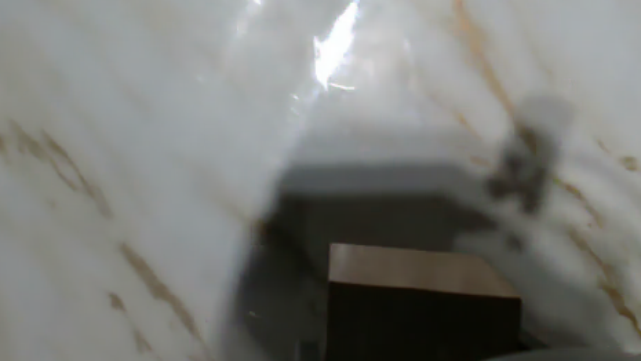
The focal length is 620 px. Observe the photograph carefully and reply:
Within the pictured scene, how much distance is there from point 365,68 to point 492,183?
0.091m

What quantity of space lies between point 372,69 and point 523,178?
0.320 ft

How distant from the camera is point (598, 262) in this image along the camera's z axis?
33.7 centimetres

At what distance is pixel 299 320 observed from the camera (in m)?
0.342

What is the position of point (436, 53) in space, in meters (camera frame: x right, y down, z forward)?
(0.059, -0.065, 0.325)

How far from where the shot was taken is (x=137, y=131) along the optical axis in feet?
1.082

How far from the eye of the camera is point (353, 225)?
1.100 ft

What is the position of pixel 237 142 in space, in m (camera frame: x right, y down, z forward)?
(-0.044, -0.020, 0.330)

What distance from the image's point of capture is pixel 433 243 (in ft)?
1.103

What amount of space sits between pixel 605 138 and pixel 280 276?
185 millimetres

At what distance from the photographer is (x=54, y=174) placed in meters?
0.333

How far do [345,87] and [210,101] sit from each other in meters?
0.071

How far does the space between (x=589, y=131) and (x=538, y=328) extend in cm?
10.9

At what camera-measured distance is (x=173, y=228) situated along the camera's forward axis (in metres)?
0.336

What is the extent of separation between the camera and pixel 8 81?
1.072 ft

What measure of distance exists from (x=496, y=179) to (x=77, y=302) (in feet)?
0.779

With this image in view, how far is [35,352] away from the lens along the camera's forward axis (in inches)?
13.57

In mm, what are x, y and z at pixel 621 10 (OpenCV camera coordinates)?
(151, -85, 322)
